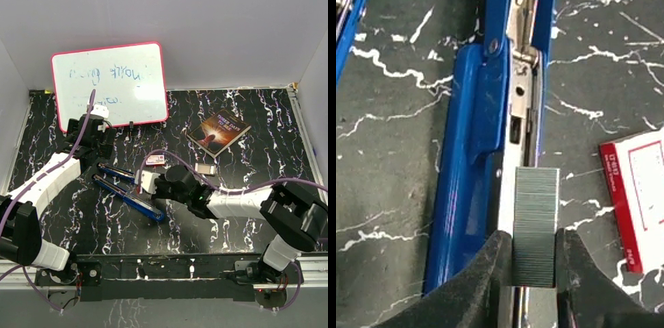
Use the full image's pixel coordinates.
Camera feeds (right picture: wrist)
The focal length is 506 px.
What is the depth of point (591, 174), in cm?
25.2
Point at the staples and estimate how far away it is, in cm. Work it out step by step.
Position in the image: (537, 214)
Opposite edges: (532, 286), (537, 167)
Size in the image = √((537 − 532)² + (286 − 167)²) = 119 px
Physical size ≈ 3.4 cm
Distance = focal length × physical size / size in the image = 506 × 3.4 / 119 = 14.5 cm
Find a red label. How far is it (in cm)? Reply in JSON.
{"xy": [647, 201], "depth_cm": 25.9}
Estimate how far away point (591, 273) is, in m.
0.104
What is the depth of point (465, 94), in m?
0.203
